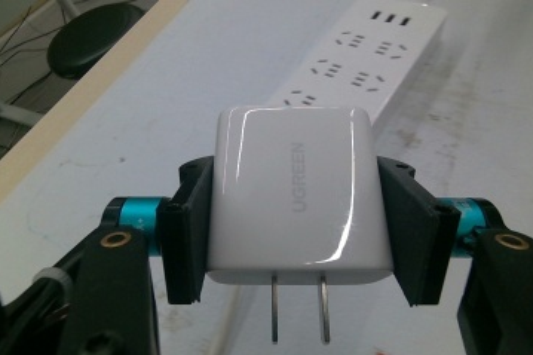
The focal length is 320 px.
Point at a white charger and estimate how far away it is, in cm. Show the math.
Location: (297, 225)
Endpoints: (211, 224), (385, 224)
Apparent size = 385 - 211 = 174 px
Real size ≈ 4.9 cm
Depth = focal length · real size / apparent size = 320 · 4.9 / 174 = 9.0 cm
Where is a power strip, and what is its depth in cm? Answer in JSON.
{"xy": [357, 72], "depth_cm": 26.9}
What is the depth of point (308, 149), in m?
0.10
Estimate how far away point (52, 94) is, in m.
1.54
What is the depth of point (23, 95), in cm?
158.1
